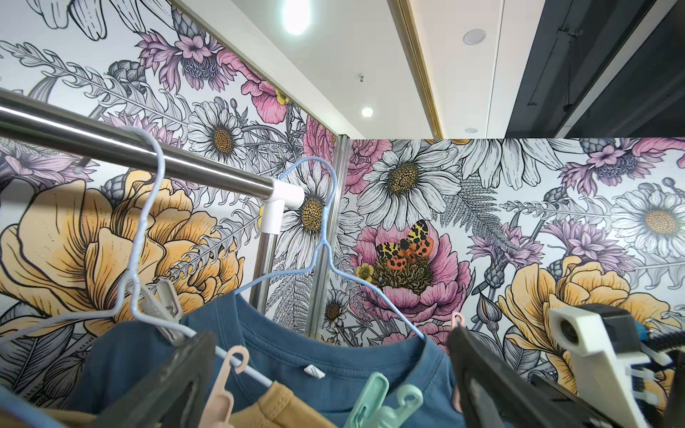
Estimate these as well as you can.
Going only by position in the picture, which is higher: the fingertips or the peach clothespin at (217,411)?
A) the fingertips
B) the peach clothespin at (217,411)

A

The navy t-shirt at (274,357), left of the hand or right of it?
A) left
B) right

A

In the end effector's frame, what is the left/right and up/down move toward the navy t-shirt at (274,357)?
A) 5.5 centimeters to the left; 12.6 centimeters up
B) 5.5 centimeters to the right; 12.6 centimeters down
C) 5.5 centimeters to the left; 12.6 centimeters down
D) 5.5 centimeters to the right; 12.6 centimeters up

C

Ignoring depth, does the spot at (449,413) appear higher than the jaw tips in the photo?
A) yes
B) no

B

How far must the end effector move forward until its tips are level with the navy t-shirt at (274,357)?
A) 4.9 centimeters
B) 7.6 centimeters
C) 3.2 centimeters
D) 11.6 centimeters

B

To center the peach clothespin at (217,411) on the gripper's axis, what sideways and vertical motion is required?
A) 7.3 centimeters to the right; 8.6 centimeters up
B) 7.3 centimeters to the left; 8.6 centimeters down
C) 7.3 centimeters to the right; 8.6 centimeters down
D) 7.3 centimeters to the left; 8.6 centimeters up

B

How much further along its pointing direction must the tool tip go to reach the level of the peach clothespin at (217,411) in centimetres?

1.8 centimeters

